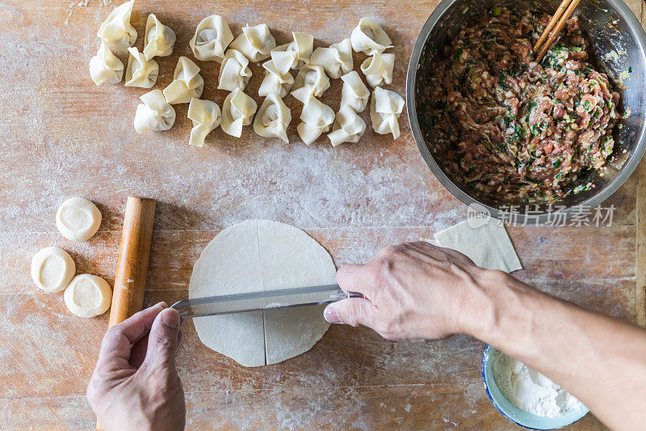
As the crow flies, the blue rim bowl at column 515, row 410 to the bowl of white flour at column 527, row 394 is 1 in.
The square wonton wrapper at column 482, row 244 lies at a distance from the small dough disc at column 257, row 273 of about 10 in.
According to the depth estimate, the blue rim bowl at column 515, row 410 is 27 in from the camera.
